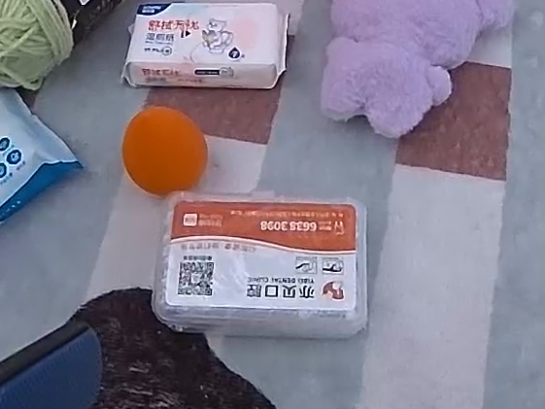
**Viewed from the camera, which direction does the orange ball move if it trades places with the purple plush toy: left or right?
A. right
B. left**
A.

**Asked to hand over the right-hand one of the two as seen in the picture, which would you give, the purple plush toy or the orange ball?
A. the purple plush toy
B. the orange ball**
A.

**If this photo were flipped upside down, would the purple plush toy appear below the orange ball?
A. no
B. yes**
B.

